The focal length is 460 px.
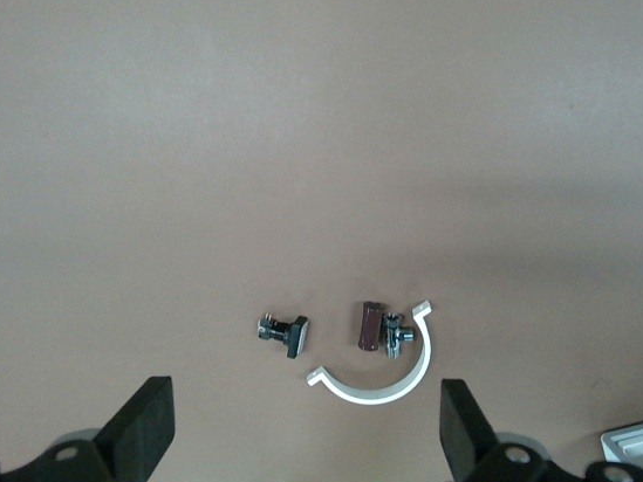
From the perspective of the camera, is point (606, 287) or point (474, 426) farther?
point (606, 287)

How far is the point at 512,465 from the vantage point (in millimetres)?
102

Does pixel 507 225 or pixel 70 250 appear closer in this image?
pixel 507 225

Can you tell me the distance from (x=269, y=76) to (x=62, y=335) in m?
0.468

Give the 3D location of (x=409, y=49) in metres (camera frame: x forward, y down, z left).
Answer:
(0.542, -0.232, -0.107)

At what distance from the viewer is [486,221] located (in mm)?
585

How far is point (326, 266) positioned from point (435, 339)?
184 mm

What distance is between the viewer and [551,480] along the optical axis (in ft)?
0.331

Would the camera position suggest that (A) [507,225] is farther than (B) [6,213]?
No

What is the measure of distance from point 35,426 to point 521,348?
2.380ft

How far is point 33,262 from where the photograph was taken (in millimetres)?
637

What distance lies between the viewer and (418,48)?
541 millimetres

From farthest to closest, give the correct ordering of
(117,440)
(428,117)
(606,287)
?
(606,287)
(428,117)
(117,440)

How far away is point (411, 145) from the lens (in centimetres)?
56.9

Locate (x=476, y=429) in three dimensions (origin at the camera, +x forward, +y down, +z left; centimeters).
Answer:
(11.8, 5.0, -4.1)

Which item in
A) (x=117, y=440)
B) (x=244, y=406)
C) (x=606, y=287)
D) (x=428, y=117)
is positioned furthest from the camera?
(x=244, y=406)

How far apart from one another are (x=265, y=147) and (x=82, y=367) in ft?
1.378

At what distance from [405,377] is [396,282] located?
0.142 metres

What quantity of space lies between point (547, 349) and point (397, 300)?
22.2 centimetres

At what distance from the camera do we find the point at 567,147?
557mm

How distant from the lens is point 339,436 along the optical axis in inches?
26.45

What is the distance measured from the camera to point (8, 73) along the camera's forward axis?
0.579 meters

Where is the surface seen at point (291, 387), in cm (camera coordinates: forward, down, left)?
(65.8, 21.1, 4.3)
